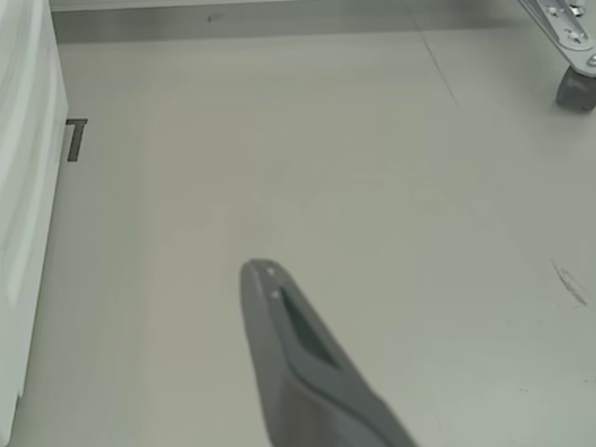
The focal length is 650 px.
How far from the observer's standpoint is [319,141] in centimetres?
73.1

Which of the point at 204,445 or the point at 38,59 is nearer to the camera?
the point at 204,445

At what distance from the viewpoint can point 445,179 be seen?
703 millimetres

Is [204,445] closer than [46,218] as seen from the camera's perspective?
Yes

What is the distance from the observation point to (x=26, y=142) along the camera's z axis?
487 mm

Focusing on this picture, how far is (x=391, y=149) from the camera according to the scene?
73.1 cm

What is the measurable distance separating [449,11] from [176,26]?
35.8cm

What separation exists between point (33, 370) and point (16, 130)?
0.630ft

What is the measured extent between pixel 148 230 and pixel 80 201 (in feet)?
0.269

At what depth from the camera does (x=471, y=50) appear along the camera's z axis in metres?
0.879

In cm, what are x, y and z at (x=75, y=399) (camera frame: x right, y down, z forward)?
(-16.4, 13.5, 47.2)

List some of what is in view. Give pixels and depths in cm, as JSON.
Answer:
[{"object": "caster", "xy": [575, 88], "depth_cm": 78.1}]

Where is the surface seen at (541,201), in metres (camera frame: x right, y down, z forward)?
(0.214, -0.021, 0.692)

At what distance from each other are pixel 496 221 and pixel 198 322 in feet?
0.964

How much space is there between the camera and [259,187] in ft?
2.195

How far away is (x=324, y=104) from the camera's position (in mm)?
778

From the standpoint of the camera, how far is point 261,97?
0.782m

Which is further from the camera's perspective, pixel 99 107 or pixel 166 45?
pixel 166 45
